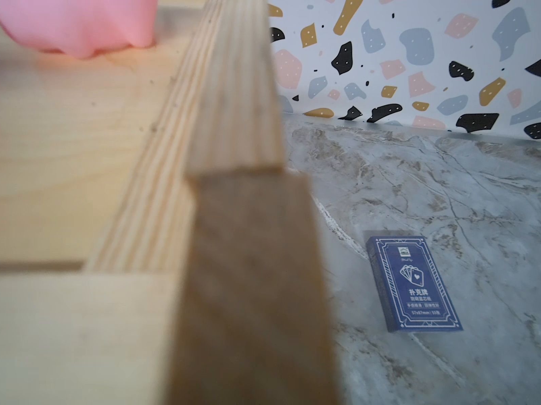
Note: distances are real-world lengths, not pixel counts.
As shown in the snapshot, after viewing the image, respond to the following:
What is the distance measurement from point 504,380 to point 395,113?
356 millimetres

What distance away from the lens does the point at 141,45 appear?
0.249ft

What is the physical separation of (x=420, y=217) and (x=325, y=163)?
0.138 meters

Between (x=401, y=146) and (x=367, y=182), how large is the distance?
0.326ft

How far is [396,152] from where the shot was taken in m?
0.360

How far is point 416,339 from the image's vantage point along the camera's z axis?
0.735 feet

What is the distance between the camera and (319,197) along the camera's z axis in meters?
0.311

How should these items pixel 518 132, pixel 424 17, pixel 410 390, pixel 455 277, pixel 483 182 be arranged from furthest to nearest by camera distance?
1. pixel 518 132
2. pixel 483 182
3. pixel 424 17
4. pixel 455 277
5. pixel 410 390

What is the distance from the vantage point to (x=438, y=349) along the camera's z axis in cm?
22.0

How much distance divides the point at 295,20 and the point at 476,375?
434 millimetres

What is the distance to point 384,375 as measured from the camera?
0.682 feet

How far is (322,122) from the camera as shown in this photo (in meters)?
0.401

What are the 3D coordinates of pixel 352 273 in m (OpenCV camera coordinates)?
(0.090, 0.073, 0.257)

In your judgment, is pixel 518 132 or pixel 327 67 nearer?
pixel 327 67

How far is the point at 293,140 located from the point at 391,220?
181 millimetres

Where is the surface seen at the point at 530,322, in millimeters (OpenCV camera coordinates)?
(255, 110, 235)

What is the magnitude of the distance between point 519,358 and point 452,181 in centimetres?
19.8

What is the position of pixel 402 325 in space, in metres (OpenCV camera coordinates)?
(0.120, 0.105, 0.213)

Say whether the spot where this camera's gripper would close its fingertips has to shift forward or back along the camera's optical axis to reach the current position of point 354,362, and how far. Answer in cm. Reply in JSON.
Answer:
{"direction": "forward", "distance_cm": 11.7}

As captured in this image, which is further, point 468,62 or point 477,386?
point 468,62

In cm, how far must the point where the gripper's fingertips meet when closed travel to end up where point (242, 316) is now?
8.2

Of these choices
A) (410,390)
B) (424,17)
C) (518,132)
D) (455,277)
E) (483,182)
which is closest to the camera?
(410,390)

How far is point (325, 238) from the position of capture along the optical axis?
0.279 meters

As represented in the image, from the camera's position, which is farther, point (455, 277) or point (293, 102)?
point (293, 102)

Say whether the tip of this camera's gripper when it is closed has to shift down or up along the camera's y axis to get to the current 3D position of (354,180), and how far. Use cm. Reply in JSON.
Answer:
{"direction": "up", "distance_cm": 7.9}

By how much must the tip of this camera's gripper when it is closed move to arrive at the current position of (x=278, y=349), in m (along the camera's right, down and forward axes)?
(0.004, -0.037, -0.073)

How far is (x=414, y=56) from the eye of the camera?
34.3 centimetres
